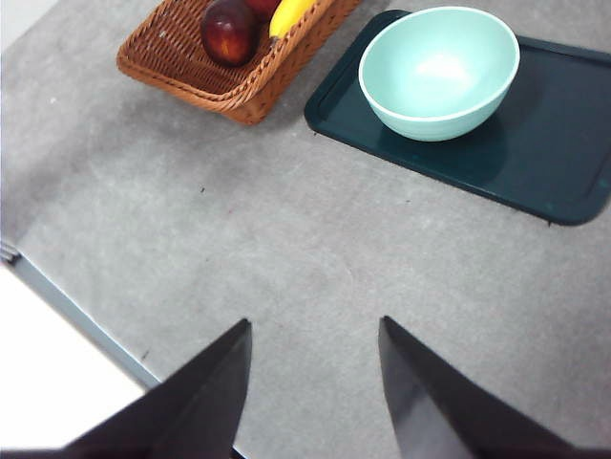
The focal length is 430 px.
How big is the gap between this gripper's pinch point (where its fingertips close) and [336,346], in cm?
20.0

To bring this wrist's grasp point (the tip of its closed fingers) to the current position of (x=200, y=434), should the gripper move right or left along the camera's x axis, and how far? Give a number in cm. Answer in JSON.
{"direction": "left", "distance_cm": 2.2}

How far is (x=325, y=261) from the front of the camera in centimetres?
34.8

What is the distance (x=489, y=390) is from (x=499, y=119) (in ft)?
0.714

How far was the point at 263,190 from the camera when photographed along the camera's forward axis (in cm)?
39.9

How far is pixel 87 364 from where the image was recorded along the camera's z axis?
36.6 cm

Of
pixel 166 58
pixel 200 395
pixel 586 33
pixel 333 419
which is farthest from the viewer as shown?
pixel 166 58

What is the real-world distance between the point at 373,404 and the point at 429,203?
0.520 ft

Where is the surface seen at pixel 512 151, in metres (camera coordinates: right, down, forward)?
(0.158, -0.061, 0.344)

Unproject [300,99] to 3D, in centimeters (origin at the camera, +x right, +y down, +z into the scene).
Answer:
(-1.3, -13.1, 44.0)

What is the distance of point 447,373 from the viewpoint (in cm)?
8.9

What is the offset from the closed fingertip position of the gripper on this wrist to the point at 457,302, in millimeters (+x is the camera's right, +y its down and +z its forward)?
(101, 23, 182)

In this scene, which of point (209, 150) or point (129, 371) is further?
point (209, 150)

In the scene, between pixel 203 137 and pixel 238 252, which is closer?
pixel 238 252

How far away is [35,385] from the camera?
37.0 cm

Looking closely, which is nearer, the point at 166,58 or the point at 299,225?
the point at 299,225

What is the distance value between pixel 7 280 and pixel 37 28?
1.454ft

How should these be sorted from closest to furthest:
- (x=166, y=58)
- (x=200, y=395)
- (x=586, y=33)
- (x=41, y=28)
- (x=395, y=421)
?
(x=200, y=395) → (x=395, y=421) → (x=586, y=33) → (x=166, y=58) → (x=41, y=28)

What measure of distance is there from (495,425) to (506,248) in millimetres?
267

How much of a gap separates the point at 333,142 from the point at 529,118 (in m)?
0.165

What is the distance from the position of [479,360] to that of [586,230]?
11.9cm

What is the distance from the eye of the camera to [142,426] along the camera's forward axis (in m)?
0.072

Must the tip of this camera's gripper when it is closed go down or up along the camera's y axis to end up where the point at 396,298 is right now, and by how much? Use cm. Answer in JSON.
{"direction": "down", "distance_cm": 2.3}

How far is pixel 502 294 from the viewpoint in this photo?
300mm

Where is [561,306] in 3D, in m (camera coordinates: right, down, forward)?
(0.164, 0.052, 0.286)

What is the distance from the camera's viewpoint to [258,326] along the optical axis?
0.338m

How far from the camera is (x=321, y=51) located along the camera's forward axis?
0.464 m
